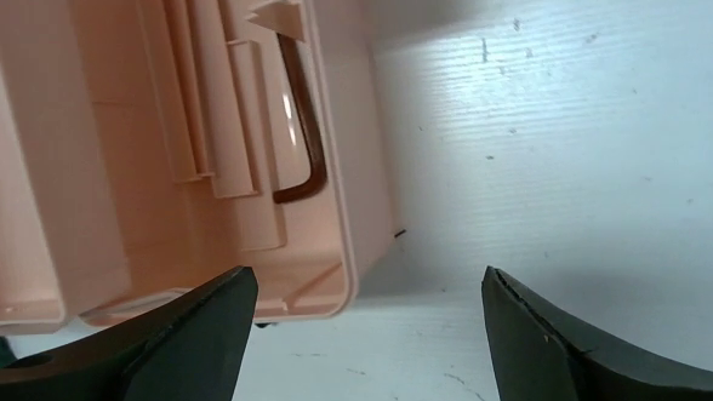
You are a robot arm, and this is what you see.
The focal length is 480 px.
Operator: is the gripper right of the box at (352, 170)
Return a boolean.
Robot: True
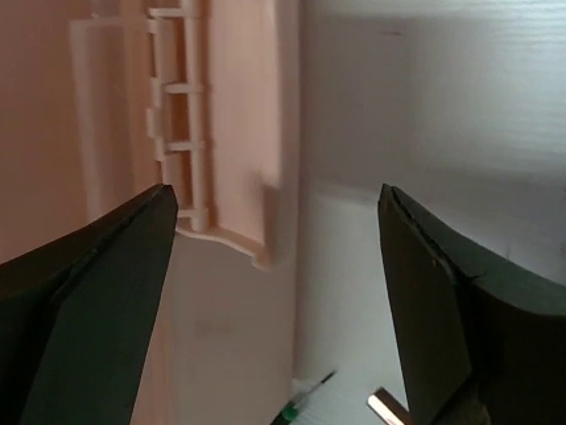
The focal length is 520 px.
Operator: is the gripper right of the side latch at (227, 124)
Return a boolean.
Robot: True
